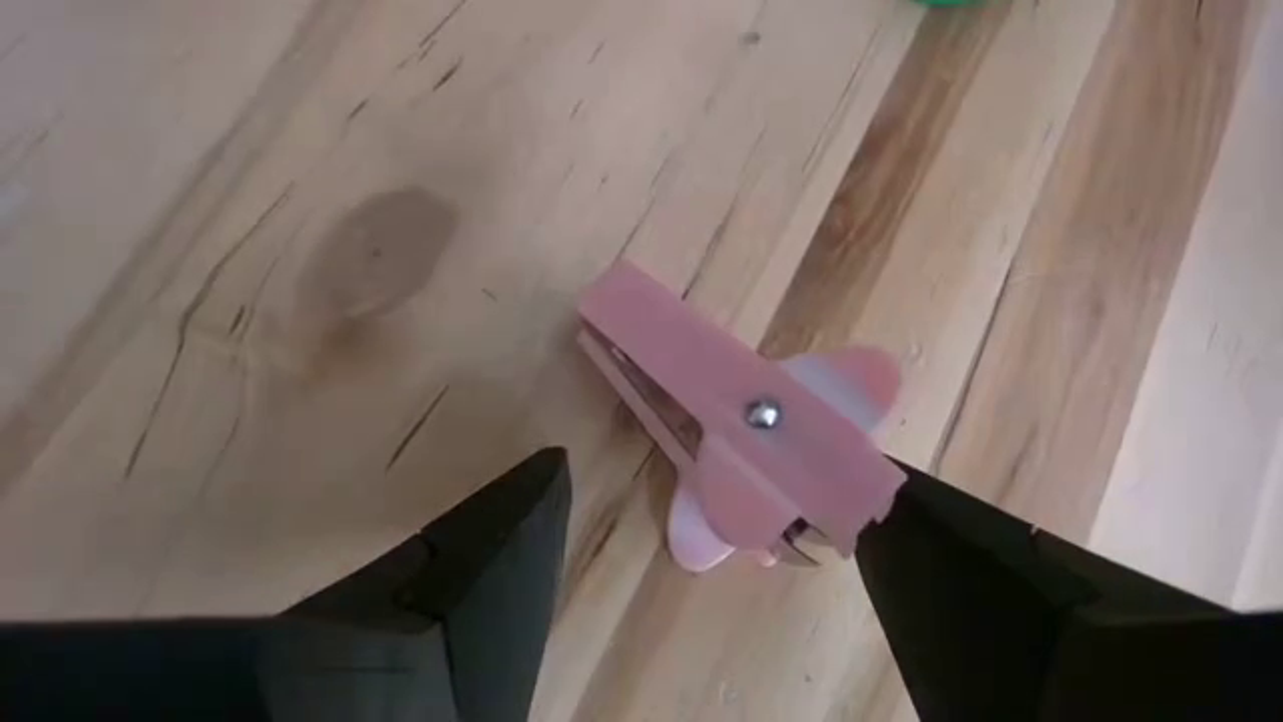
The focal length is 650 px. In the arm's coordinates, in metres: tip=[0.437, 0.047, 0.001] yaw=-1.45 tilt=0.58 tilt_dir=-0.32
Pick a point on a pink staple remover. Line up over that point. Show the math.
Pink staple remover: pixel (746, 426)
Spot straight below the gripper: (716, 471)
Offset right in the picture ≈ -0.004 m
Offset up in the picture ≈ 0.007 m
Picture right, in the arm's axes = (cos(yaw), sin(yaw)) = (cos(-1.45), sin(-1.45)) = (0.121, -0.993)
Picture up, in the arm's axes = (-sin(yaw), cos(yaw)) = (0.993, 0.121)
Move = offset right × picture right + offset up × picture up = -0.004 × (0.121, -0.993) + 0.007 × (0.993, 0.121) = (0.006, 0.005) m
New position = tip + move = (0.437, 0.047) + (0.006, 0.005) = (0.443, 0.052) m
Length of the move = √(0.006² + 0.005²) = 0.008 m
Lined up before moving (within 0.02 m)? 0.008 < 0.02, so yes
